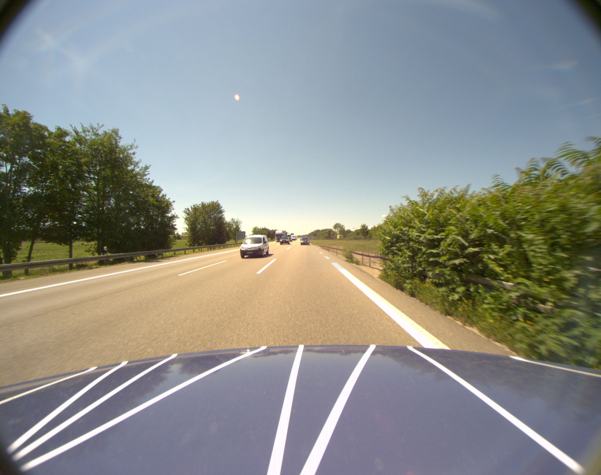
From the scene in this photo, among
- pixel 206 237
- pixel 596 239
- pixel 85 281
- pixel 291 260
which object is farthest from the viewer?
pixel 206 237

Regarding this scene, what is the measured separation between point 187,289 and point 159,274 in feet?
15.2

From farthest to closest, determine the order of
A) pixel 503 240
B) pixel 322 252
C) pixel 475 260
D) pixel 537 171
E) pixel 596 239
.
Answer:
pixel 537 171 > pixel 322 252 > pixel 475 260 > pixel 503 240 > pixel 596 239

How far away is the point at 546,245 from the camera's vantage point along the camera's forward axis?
2.74 meters

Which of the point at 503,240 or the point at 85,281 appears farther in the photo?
the point at 85,281

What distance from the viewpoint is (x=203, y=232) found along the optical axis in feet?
127

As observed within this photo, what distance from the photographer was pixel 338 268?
35.1 feet

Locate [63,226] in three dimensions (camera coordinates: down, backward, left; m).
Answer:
(-1.04, -15.89, 17.91)

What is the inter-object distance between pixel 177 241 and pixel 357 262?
81.9 feet

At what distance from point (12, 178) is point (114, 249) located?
8178mm

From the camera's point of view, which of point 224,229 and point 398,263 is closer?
point 398,263

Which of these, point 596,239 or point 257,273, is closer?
point 596,239

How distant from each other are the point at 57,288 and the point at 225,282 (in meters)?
6.45

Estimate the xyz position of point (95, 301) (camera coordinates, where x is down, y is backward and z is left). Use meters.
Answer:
(1.77, -6.03, 5.90)

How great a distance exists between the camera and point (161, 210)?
77.6ft

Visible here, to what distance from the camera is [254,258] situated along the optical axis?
54.7 ft

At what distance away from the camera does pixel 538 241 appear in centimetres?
290

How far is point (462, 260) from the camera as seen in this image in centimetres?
387

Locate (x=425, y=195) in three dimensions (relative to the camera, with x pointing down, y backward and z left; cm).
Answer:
(-115, -550, -322)

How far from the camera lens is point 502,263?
3140 mm

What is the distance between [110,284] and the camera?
841 cm

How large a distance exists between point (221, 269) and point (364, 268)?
750cm

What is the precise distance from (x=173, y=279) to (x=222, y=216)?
125 ft
